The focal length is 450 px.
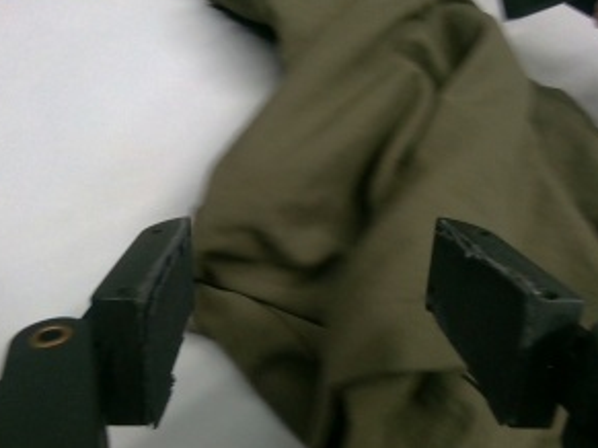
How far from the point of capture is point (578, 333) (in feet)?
0.238

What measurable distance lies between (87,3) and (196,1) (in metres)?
0.074

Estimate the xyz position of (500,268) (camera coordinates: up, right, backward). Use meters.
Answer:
(-0.008, 0.035, -0.080)

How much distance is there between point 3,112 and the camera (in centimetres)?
21.7

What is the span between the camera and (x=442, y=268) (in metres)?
0.098

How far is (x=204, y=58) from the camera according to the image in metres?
0.277

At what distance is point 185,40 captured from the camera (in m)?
0.285

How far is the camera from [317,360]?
0.169m

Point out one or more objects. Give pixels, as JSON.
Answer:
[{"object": "olive cloth", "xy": [412, 181]}]

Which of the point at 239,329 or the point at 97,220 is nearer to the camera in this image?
the point at 239,329

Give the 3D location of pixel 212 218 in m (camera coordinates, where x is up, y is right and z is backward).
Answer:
(0.002, -0.036, -0.184)

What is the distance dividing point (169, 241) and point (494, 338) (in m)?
0.062

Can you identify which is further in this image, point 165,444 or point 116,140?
point 116,140

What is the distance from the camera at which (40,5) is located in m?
0.278

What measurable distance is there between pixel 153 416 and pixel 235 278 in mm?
110

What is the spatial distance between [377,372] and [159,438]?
0.077m

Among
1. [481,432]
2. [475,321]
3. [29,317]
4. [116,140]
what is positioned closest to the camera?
[475,321]

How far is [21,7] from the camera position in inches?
10.70
